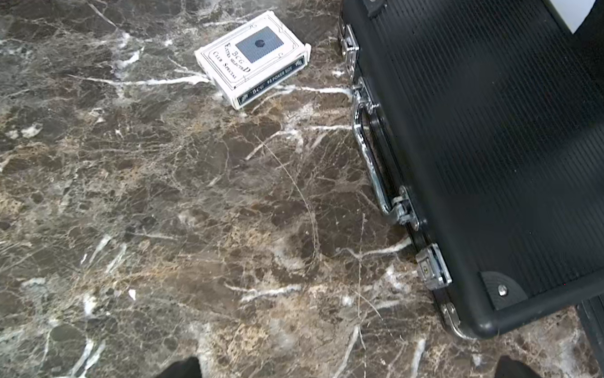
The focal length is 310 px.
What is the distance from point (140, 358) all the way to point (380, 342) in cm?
17.9

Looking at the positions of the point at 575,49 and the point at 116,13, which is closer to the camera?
the point at 575,49

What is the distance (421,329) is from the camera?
0.758 feet

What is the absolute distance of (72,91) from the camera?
0.333 m

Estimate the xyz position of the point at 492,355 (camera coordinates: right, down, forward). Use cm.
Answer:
(15.1, 12.3, 22.1)

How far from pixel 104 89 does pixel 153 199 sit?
127 millimetres

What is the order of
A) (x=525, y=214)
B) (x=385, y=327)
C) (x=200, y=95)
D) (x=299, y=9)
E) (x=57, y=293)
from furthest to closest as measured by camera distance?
(x=299, y=9) > (x=200, y=95) > (x=57, y=293) > (x=385, y=327) > (x=525, y=214)

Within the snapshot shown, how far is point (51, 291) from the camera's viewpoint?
0.265m

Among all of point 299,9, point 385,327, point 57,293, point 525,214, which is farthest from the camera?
point 299,9

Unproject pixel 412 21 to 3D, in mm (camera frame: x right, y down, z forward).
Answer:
(100, -140, 267)

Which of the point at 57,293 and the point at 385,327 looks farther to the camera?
the point at 57,293

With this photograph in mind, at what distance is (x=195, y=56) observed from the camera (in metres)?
0.343

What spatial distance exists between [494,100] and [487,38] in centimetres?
6.5

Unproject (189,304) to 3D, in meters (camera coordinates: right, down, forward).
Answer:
(-0.086, 0.084, 0.253)

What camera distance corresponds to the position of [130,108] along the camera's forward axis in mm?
323

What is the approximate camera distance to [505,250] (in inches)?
7.49

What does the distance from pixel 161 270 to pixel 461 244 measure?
23.2 centimetres

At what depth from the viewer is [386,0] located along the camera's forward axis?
0.274 meters

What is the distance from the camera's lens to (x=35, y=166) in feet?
1.000

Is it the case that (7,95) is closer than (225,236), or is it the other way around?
(225,236)

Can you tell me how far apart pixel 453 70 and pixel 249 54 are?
19.4 centimetres

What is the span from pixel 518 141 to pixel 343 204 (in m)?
0.150

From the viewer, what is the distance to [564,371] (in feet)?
0.703
